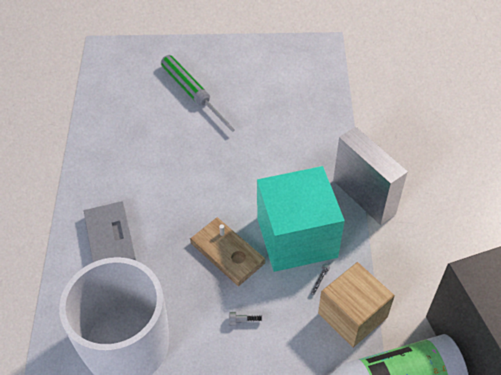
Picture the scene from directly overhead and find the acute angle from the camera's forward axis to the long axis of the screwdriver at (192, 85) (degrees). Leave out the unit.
35
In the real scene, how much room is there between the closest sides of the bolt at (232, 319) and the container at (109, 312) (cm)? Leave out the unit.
5
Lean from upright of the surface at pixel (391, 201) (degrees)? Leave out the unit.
0
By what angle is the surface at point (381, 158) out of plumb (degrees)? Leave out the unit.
90
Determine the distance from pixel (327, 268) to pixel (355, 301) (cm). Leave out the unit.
6
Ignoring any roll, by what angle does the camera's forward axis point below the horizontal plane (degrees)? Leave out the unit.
54
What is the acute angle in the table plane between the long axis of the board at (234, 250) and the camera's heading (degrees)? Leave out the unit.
44
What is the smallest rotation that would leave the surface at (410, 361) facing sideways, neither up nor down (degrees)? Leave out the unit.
80
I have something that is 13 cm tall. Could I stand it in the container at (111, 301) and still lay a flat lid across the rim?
no
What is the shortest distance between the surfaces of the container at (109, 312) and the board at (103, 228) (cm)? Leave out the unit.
4
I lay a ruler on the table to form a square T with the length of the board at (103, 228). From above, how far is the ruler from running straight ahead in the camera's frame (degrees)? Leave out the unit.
74
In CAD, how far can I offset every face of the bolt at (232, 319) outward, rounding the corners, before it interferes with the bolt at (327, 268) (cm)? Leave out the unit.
5
